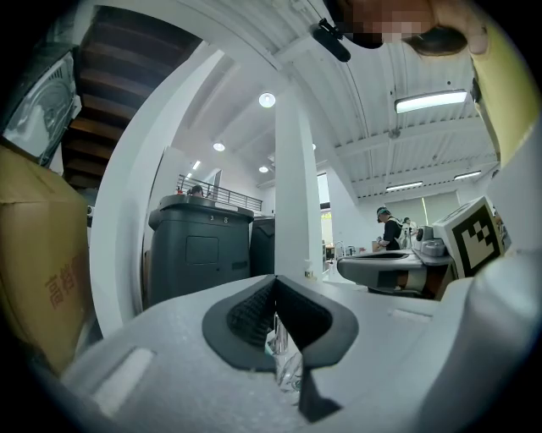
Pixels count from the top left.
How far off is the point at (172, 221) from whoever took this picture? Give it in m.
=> 0.46 m
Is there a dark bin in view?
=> yes
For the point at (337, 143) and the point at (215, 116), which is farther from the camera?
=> the point at (215, 116)
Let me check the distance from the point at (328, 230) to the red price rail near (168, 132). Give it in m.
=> I don't see a red price rail.
